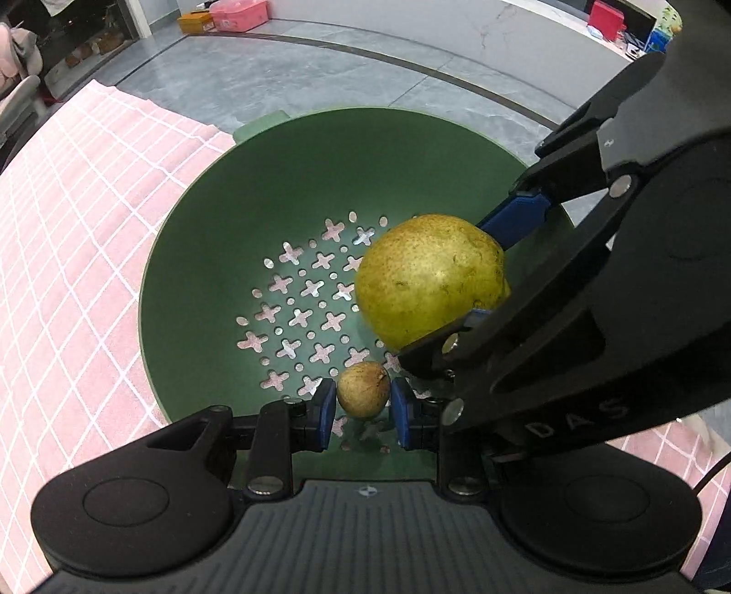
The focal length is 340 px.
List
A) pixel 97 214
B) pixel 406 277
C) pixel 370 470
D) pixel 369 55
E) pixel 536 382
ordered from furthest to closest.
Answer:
pixel 369 55
pixel 97 214
pixel 370 470
pixel 406 277
pixel 536 382

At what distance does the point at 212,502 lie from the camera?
0.05 m

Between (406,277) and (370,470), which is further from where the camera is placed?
(370,470)

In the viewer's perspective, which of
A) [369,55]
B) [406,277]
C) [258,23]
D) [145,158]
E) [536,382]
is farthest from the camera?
[258,23]

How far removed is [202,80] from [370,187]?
1.36 m

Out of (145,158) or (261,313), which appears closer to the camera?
(261,313)

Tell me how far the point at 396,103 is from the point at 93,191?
0.88 meters

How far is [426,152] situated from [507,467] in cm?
16.3

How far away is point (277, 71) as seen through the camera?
1008 mm

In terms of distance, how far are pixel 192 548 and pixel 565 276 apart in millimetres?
87

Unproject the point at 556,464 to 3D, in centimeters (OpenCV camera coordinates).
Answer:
(4.1, 3.5, 6.1)

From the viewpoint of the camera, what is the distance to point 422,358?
0.379ft

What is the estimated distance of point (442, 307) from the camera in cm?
11.7

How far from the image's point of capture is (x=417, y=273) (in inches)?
4.65

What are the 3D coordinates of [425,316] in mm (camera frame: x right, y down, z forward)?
(20, 4, 119)

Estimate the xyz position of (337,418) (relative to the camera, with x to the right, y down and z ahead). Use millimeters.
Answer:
(-16, 59, 172)

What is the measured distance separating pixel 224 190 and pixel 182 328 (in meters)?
0.07

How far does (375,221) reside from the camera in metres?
0.22

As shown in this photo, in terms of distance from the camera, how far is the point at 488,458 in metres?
0.07

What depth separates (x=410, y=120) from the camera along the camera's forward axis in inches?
6.40

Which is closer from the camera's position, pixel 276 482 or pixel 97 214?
pixel 276 482

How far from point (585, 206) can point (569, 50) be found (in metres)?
0.61

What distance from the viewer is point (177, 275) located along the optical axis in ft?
0.45
